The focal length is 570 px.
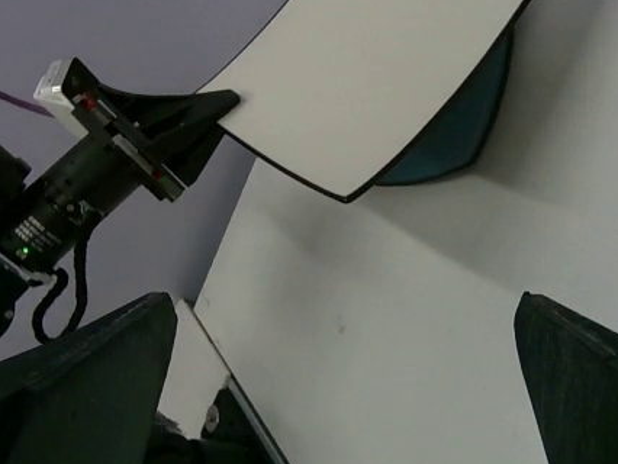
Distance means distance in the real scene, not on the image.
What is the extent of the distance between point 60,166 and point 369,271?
0.263 m

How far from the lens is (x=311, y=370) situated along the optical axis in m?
0.543

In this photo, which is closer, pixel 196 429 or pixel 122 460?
pixel 122 460

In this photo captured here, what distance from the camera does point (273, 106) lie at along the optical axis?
1.383 ft

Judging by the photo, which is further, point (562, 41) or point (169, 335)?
point (562, 41)

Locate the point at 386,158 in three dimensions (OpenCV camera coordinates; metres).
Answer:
(0.047, -0.044, 0.342)

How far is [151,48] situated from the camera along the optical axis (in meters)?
0.674

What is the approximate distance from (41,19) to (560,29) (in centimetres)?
51.8

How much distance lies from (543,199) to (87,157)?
1.054 feet

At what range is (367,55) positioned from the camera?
1.304ft

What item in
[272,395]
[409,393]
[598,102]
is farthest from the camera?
[272,395]

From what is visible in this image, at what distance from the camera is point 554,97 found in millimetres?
393

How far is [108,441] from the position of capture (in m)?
0.113

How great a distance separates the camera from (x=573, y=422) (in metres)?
0.108

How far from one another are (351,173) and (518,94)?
0.535 feet

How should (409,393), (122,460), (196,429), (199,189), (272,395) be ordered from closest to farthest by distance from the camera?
(122,460) < (409,393) < (272,395) < (196,429) < (199,189)

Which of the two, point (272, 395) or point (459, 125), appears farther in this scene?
point (272, 395)

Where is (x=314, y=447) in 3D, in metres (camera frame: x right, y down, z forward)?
(0.005, 0.193, 0.515)

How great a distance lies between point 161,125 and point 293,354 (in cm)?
26.2

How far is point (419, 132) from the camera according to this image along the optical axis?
1.112 ft

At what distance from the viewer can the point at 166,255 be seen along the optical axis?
2.572 ft

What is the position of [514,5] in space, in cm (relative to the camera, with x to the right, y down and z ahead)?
(12.8, -14.2, 34.7)

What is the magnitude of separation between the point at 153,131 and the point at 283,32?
5.20 inches
